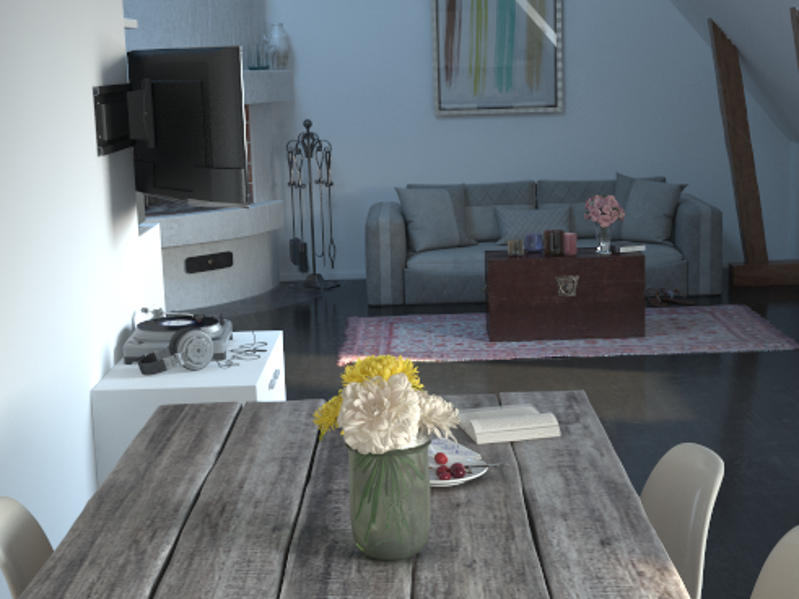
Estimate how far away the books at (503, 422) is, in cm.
347.2
